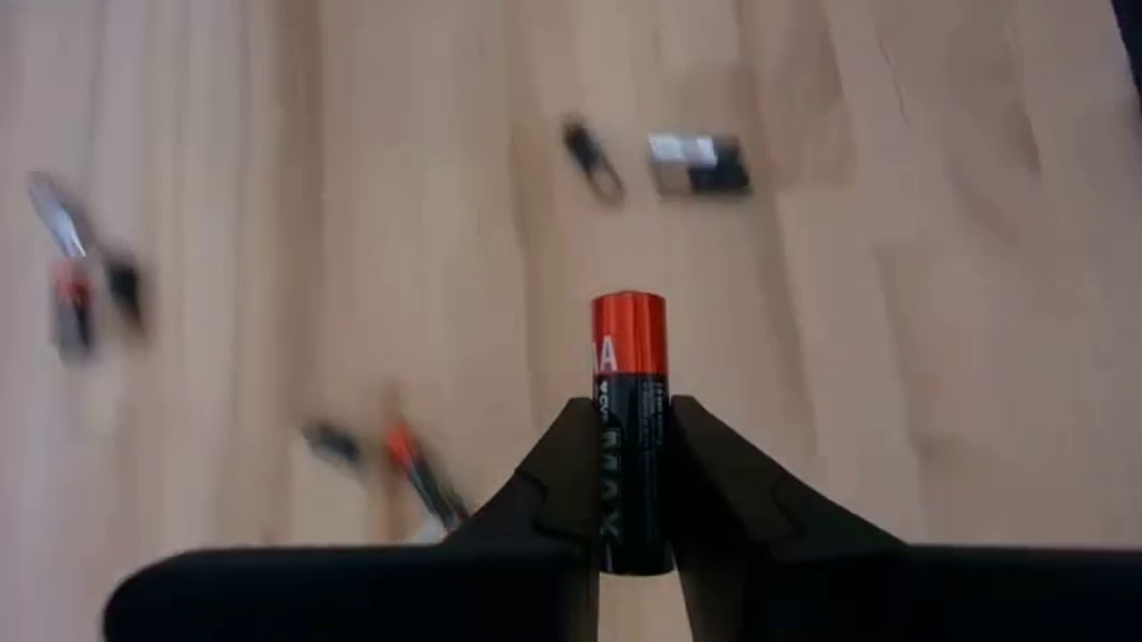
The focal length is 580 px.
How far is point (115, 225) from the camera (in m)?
0.336
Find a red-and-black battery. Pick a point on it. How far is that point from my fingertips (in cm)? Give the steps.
Where the fingertips would meet: pixel (628, 427), depth ≈ 11.0 cm
Red-and-black battery: pixel (628, 428), depth ≈ 9.3 cm
Forward = object depth − fingertip depth = 9.3 − 11.0 = -1.7 cm
Right of the fingertips ≈ -0.1 cm
Down from the fingertips ≈ -0.3 cm
Straight-line distance = √(forward² + right² + down²) = √((-1.7)² + (-0.1)² + (-0.3)²) = 1.7 cm
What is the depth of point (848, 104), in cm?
31.4
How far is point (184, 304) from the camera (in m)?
0.324
